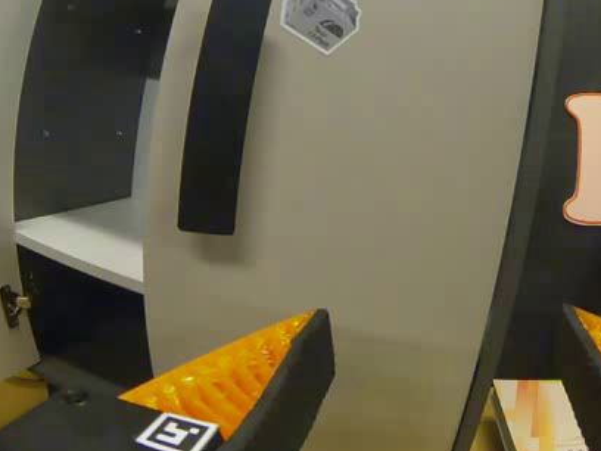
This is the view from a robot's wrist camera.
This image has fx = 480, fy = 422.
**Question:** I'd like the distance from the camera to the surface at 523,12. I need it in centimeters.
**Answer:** ~29.9 cm.

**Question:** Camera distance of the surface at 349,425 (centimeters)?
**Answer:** ~42.1 cm.

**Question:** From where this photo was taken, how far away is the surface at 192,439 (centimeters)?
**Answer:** ~8.8 cm.

